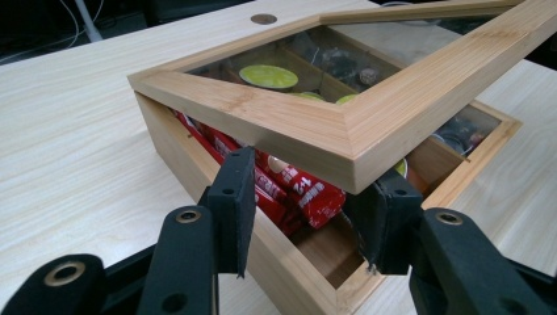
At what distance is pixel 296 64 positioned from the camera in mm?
284

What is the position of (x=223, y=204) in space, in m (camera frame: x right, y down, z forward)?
(-0.014, 0.012, 0.074)

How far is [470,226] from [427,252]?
11mm

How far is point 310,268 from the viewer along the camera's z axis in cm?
14.2

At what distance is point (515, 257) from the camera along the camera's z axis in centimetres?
23.0

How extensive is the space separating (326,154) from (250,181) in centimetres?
2.7

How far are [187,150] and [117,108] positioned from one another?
0.199 m

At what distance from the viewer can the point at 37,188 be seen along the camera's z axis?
0.838 feet

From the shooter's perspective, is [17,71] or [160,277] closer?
[160,277]

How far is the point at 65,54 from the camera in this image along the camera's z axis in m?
0.416

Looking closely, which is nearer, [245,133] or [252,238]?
[245,133]

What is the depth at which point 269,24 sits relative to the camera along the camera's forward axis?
1.697 ft

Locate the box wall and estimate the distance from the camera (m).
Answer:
(163, 135), 0.229 m

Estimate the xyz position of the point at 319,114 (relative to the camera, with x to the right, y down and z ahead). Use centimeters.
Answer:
(1.3, -1.4, 9.1)

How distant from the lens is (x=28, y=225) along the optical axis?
23.1cm

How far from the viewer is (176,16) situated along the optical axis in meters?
1.060

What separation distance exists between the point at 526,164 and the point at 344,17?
250mm

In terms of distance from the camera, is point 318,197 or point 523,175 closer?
point 318,197
